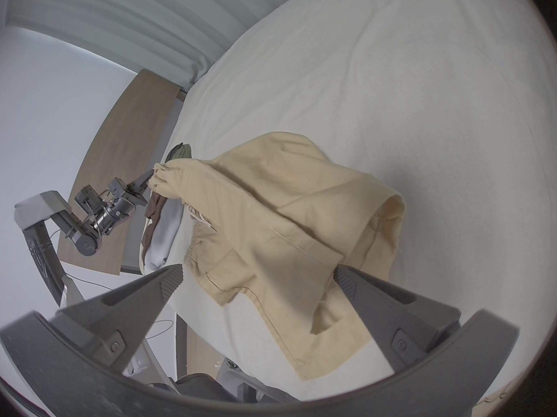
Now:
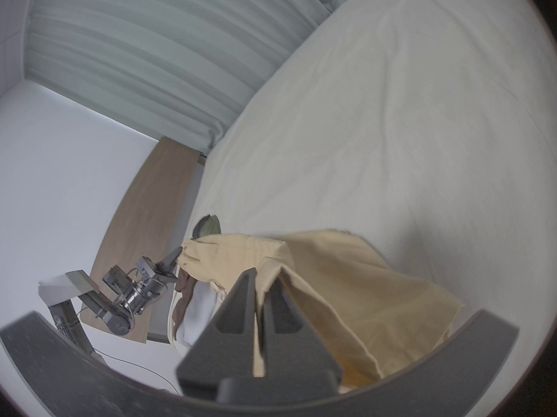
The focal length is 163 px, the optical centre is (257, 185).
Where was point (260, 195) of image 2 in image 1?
[231, 119]
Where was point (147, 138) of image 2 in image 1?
[125, 71]
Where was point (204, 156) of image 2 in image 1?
[184, 91]
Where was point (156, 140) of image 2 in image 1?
[135, 72]
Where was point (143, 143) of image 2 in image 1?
[121, 75]
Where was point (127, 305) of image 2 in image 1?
[96, 226]
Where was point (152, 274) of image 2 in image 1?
[122, 193]
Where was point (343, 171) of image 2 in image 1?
[306, 92]
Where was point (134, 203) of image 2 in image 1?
[109, 136]
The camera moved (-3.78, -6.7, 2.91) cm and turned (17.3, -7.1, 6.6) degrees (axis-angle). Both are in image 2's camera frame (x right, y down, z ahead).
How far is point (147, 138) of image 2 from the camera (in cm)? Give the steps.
Match in image 1: (125, 71)
Lens distortion: too large to triangulate
Depth ≈ 129.9 cm
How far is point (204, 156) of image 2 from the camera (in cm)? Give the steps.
Match in image 1: (184, 91)
Lens distortion: too large to triangulate
Depth ≈ 149.4 cm
